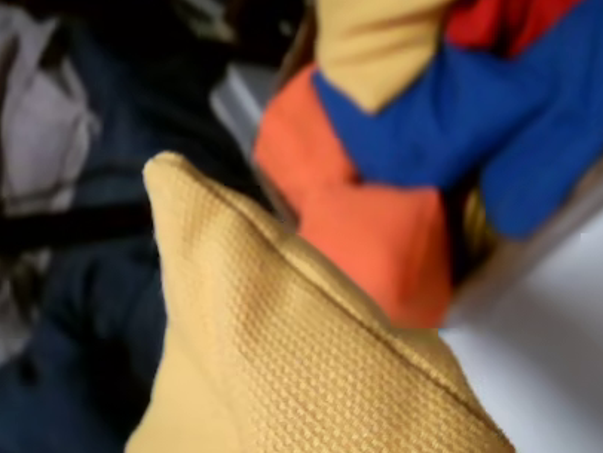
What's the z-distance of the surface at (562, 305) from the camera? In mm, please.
298
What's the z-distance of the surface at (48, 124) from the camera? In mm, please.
791
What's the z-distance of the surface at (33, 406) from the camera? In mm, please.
614
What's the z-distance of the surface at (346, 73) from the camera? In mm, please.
242
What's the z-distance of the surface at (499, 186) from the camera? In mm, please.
206
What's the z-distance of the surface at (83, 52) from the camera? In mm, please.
788
